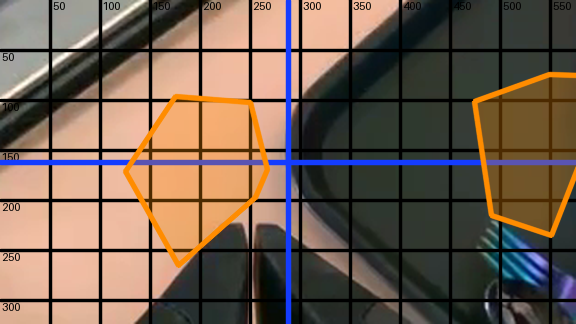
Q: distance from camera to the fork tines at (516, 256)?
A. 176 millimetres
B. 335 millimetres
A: B
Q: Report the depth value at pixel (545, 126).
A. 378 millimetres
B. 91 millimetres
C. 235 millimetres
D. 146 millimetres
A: A
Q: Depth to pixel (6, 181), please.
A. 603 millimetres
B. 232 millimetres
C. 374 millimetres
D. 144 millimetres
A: C
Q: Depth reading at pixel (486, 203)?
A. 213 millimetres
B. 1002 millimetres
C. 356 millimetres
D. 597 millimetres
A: C
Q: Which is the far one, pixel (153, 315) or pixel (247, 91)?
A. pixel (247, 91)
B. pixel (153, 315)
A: A
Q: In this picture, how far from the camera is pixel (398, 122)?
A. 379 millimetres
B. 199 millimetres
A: A
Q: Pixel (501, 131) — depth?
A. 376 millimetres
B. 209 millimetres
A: A
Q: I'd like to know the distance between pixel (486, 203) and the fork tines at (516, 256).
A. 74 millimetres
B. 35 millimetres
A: B
